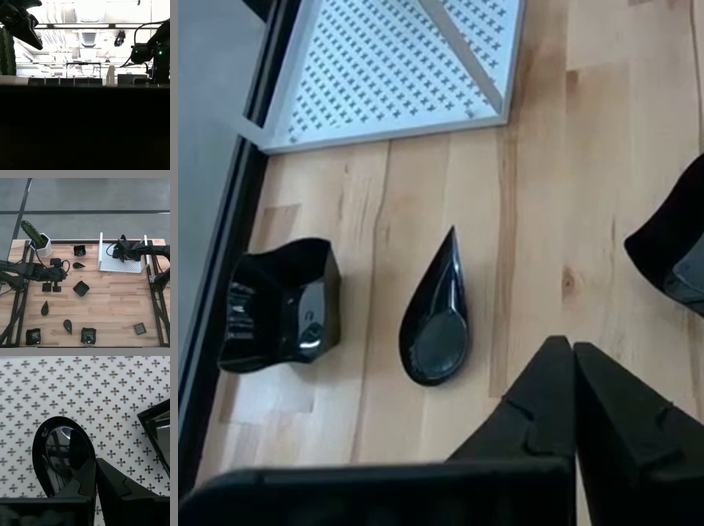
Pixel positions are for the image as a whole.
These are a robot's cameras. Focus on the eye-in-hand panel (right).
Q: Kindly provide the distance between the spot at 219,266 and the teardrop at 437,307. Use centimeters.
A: 20.6 centimeters
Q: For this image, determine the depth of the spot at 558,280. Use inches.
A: 11.8 inches
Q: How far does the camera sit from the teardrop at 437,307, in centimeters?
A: 32.0 centimeters
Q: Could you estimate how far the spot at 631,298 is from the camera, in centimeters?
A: 27.3 centimeters
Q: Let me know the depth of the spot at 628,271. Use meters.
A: 0.278 meters
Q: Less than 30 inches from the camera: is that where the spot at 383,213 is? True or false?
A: True
